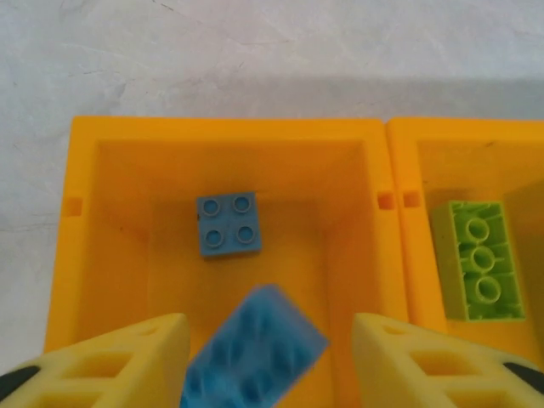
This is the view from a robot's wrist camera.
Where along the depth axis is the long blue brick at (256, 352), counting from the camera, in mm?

128 mm

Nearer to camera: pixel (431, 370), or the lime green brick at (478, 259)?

Pixel (431, 370)

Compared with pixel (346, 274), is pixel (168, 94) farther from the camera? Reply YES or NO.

YES

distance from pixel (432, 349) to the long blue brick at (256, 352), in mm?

75 mm

